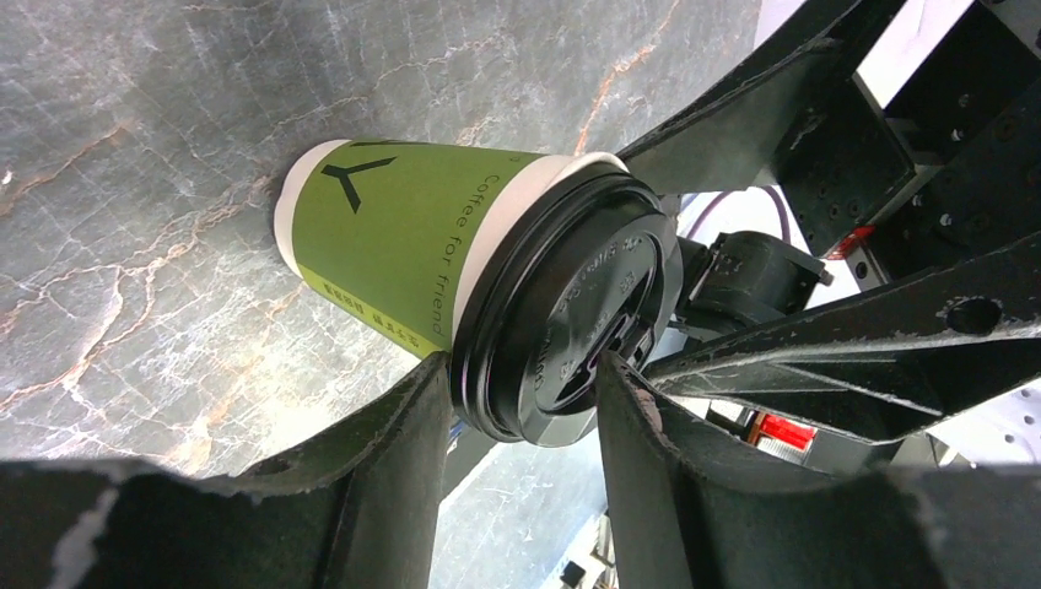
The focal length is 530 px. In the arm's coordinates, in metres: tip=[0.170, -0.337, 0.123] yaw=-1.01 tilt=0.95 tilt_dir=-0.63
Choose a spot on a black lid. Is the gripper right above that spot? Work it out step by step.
Black lid: pixel (576, 293)
Where the gripper would land: (522, 362)
Gap right in the picture ≈ 0.006 m
Gap up in the picture ≈ 0.025 m
Picture right, in the arm's axes = (cos(yaw), sin(yaw)) = (cos(-1.01), sin(-1.01)) = (0.532, -0.847)
Picture up, in the arm's axes = (-sin(yaw), cos(yaw)) = (0.847, 0.532)
Move = gap right × picture right + gap up × picture up = 0.006 × (0.532, -0.847) + 0.025 × (0.847, 0.532) = (0.024, 0.008) m
Goal = tip + move = (0.170, -0.337) + (0.024, 0.008) = (0.194, -0.329) m
Length of the move = √(0.024² + 0.008²) = 0.025 m
Lined up (within 0.02 m)? 0.025 ≥ 0.02, so no
